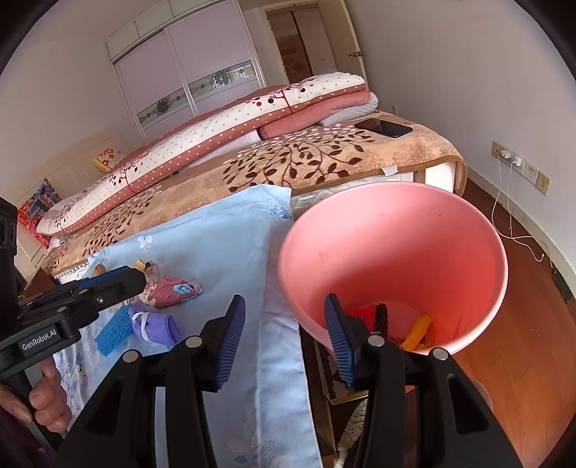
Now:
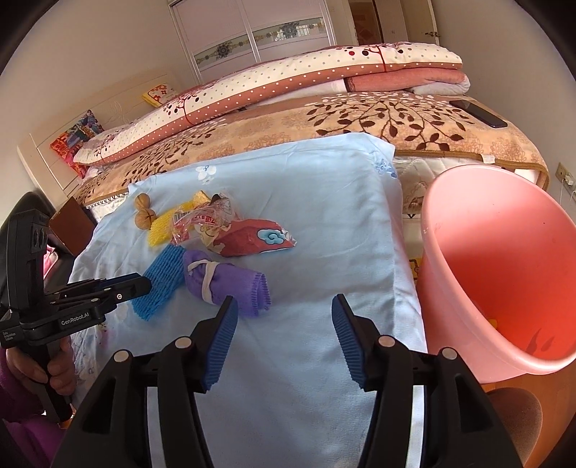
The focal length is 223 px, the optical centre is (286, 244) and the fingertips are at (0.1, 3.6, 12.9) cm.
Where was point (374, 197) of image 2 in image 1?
[258, 242]
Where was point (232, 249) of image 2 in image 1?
[160, 302]
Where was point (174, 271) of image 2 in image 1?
[126, 323]
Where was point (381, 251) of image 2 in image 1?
[256, 287]
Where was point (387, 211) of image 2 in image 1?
[267, 252]
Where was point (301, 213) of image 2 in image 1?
[208, 266]
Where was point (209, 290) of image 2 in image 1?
[146, 332]
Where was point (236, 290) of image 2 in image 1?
[159, 330]
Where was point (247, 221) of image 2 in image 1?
[165, 280]
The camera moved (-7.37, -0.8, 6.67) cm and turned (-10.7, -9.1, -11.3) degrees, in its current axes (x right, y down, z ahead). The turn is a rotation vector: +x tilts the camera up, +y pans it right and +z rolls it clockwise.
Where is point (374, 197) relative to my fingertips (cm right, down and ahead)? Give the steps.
Match in image 1: (258, 242)
Lens distortion: too large to triangulate
Estimated depth: about 21.0 cm
Right of the camera: about 9.0 cm
Down from the camera: about -4.8 cm
Offset = (right, down, depth) - fingertips = (9.0, -4.8, 21.0) - (0.1, 3.6, 12.9) = (8.9, -8.4, 8.1) cm
Between the fingers? no
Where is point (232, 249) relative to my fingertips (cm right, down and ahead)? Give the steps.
Match in image 1: (160, 302)
Lens distortion: too large to triangulate
Estimated depth: about 20.7 cm
Right of the camera = (x - centre x) * depth / focal length = (232 - 286) * 20.7 / 223 = -5.0 cm
Down from the camera = (y - centre y) * depth / focal length = (249 - 244) * 20.7 / 223 = 0.5 cm
Offset = (right, down, depth) - fingertips = (-5.0, 0.5, 20.7) - (0.1, 3.6, 12.9) = (-5.1, -3.1, 7.8) cm
Between the fingers? no
